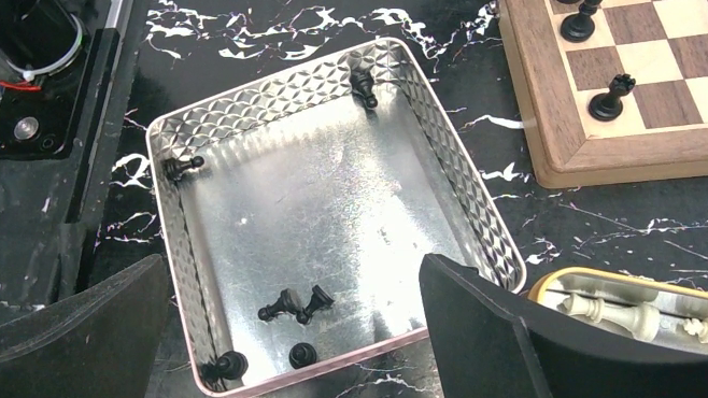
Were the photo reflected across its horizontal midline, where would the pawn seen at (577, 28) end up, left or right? Right.
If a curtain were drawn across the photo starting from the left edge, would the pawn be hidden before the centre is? No.
